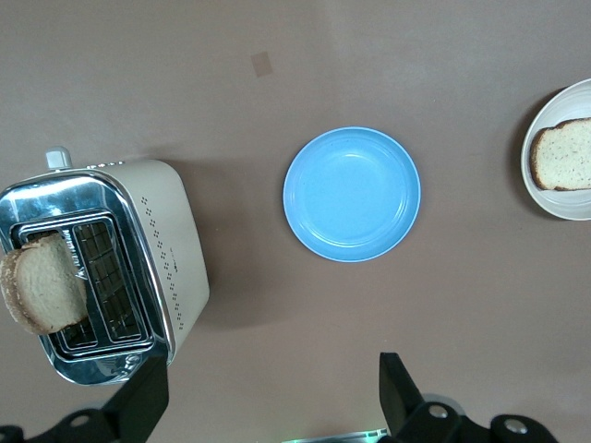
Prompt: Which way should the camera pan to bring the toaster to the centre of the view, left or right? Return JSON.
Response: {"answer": "left"}

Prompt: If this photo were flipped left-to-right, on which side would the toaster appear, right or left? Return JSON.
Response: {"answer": "right"}

